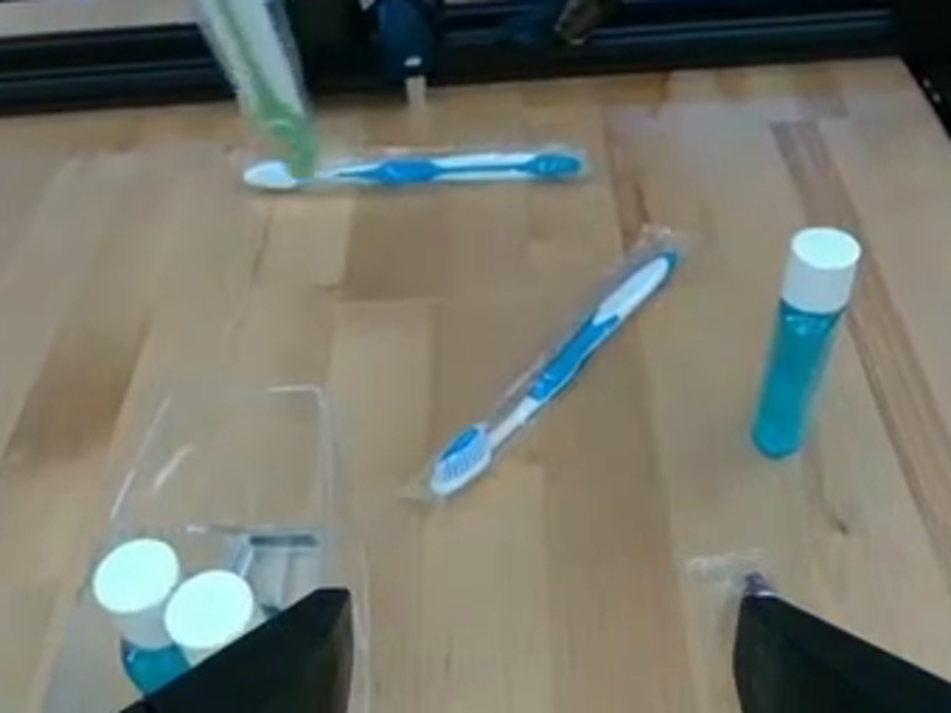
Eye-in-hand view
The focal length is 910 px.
i need the depth for the white cap located at x=826, y=251
Use centimetres. 30
Give me the side offset to the white cap located at x=826, y=251, measured from the fingertips. Use centimetres. Use signs: + is right. 11
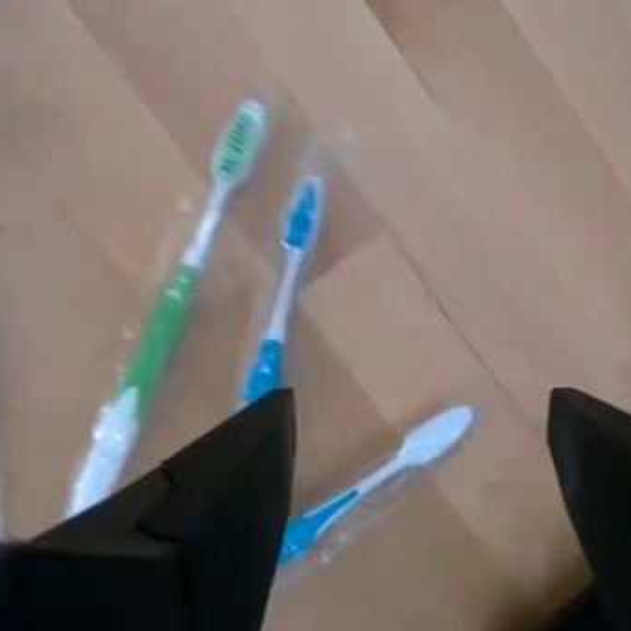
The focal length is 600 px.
i need the depth for the blue toothbrush located at x=305, y=216
Use centimetres. 24
Give me the side offset to the blue toothbrush located at x=305, y=216, measured from the fingertips. Use centimetres. Positive means right. -4
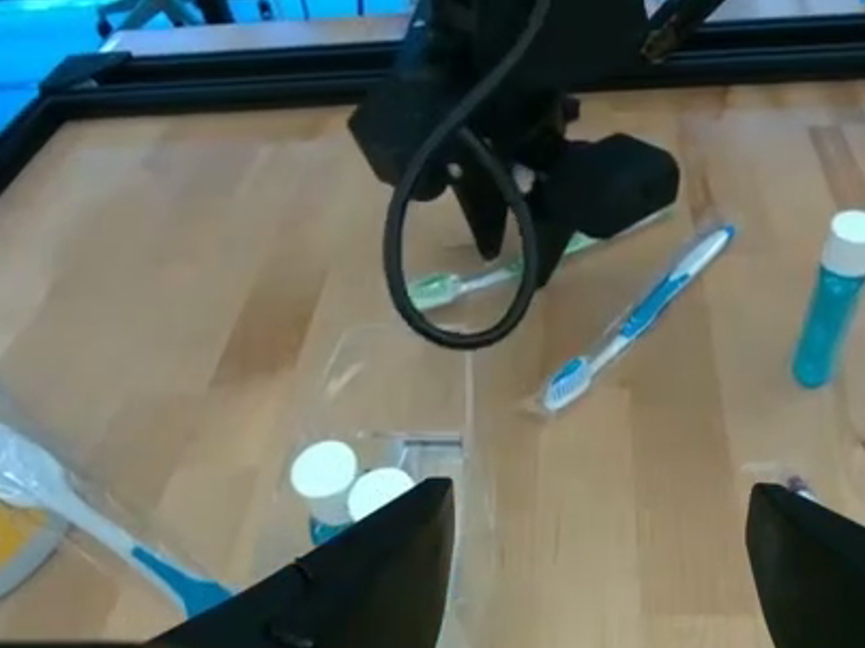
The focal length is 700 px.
i need the depth for the green toothbrush
Use centimetres. 42
Give me the side offset to the green toothbrush, measured from the fingertips. Use centimetres. Use signs: + is right. -7
